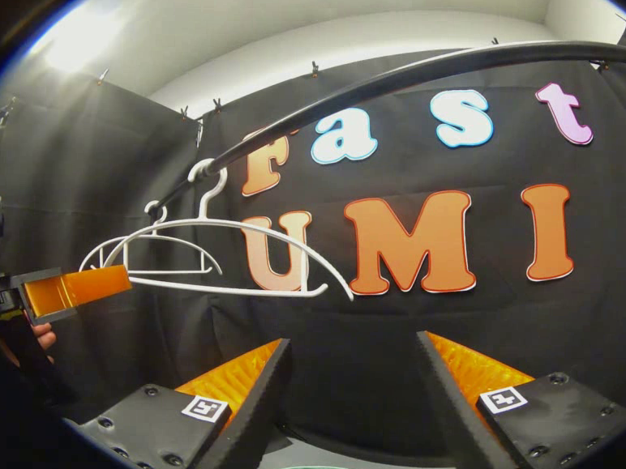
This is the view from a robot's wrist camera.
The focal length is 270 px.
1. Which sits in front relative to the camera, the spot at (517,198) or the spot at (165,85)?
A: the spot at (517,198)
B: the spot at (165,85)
A
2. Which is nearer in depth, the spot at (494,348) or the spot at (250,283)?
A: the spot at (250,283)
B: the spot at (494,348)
B
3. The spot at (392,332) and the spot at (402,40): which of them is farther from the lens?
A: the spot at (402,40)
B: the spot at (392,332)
A
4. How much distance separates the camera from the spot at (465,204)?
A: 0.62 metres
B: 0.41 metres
A
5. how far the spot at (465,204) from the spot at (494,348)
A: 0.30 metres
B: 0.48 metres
B
